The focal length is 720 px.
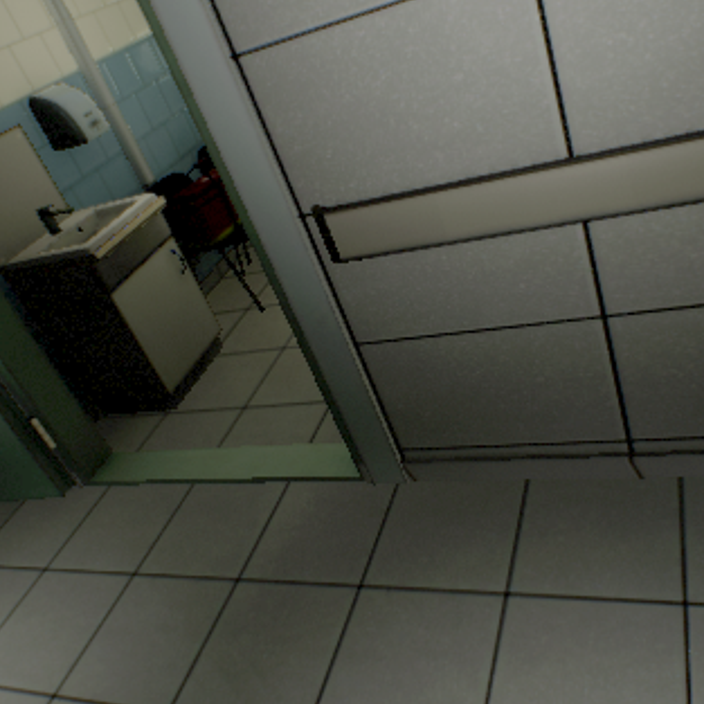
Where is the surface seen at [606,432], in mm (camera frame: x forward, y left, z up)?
(2330, -832, -261)

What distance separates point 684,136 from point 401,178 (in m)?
0.74

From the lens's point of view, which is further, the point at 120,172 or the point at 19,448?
the point at 120,172

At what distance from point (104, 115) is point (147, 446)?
6.14 feet

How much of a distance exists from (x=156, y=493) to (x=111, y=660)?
0.85 meters

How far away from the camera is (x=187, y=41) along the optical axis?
6.38 feet

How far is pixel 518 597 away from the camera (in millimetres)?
2173

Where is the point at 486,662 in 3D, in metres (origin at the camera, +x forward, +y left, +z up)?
(2.04, -0.38, -0.87)

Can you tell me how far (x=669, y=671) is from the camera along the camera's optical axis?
6.03 feet

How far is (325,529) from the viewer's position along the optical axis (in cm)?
271

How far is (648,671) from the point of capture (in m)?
1.86

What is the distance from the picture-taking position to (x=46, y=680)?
8.50 feet

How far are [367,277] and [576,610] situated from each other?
1161mm

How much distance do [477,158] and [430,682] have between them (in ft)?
4.80

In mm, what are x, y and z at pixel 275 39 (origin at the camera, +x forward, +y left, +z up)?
(1892, 200, 830)

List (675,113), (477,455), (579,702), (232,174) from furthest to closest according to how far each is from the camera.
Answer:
(477,455) > (232,174) > (579,702) > (675,113)

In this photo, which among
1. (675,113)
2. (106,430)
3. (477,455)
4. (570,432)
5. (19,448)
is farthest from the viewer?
(106,430)

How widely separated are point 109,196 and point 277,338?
1339mm

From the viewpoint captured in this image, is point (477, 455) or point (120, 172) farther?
point (120, 172)

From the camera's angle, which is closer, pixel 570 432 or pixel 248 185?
pixel 248 185

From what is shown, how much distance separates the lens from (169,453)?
3468 mm

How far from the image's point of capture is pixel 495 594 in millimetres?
2209

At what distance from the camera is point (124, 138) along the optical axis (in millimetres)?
4384
